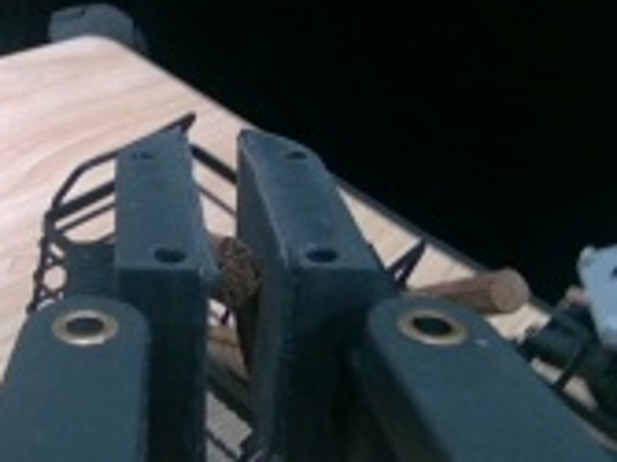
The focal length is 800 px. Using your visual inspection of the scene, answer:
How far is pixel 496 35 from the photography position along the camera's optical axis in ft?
4.035

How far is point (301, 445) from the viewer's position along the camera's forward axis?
3.31 inches

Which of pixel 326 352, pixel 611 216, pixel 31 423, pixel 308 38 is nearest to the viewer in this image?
pixel 31 423

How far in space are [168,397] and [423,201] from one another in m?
1.322

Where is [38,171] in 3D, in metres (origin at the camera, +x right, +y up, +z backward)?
(-0.166, 0.036, -0.475)

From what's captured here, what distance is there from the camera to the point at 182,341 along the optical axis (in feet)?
0.254

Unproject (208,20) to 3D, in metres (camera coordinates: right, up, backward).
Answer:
(-0.194, 0.410, -1.533)

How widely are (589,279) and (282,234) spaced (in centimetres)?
29.7

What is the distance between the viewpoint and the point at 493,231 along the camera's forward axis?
4.372 ft

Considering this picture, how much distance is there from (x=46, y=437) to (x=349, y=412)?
0.034 m

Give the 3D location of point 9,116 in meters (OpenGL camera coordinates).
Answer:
(-0.200, 0.076, -0.508)

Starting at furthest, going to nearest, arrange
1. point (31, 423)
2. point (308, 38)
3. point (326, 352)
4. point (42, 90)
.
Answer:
1. point (308, 38)
2. point (42, 90)
3. point (326, 352)
4. point (31, 423)

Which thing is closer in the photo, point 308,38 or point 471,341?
point 471,341

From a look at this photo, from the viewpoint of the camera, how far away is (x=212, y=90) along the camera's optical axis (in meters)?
1.580

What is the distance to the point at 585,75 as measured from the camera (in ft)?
3.876

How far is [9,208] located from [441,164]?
986mm

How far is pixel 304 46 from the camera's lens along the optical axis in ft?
4.683

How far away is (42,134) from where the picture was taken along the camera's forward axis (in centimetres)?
50.6

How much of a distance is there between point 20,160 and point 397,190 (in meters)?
0.986

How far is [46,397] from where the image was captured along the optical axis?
0.197ft

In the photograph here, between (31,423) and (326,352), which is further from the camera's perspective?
(326,352)

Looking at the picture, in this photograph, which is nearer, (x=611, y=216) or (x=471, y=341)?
(x=471, y=341)

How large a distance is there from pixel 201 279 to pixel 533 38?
1204 mm
